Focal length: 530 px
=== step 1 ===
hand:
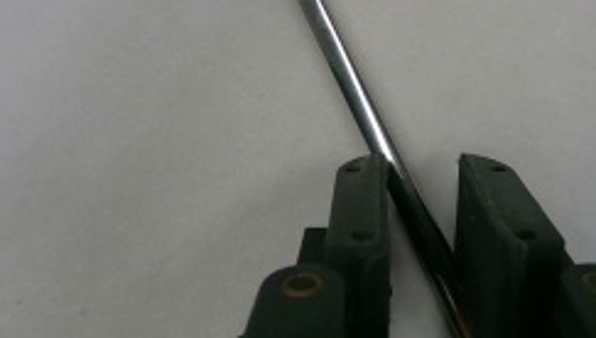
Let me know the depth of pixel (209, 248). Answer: 0.114 m
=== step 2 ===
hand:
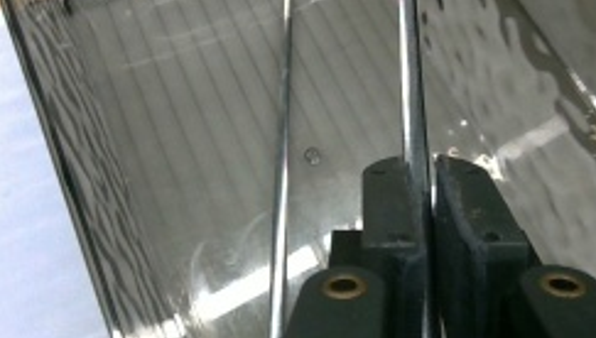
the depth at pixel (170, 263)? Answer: 0.216 m
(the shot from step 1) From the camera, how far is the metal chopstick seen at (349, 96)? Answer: 0.112 m
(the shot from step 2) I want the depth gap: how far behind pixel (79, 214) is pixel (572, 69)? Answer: 0.077 m
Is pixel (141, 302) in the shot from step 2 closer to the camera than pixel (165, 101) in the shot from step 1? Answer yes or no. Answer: no
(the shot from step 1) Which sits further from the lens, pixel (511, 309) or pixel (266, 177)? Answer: pixel (266, 177)
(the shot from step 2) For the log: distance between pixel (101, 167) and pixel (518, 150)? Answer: 0.172 m
